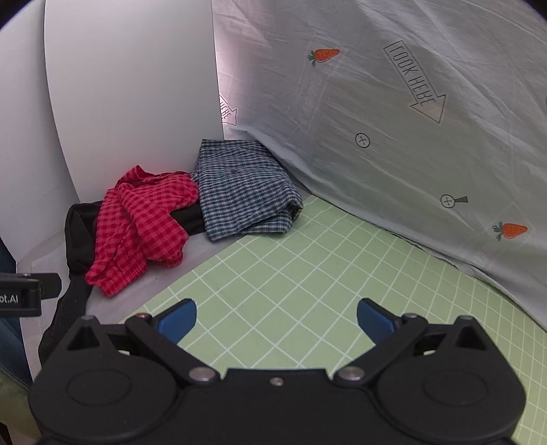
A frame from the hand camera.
The estimated depth of the point at [270, 162] from the camera is 56 cm.
Measured from the camera, the point at [265, 237] is 46 cm away.
From the pale printed sheet located at [393, 137] to the green gridded worktop located at [308, 274] it is 28 cm.
From the viewpoint of this photo, the pale printed sheet located at [393, 137] is 39 cm away.
Relative to the camera, the green gridded worktop located at [308, 274] sits at a depth of 40 cm.
Between the point at [272, 166] and the point at [252, 278], the one that lies farther from the camera is the point at [272, 166].
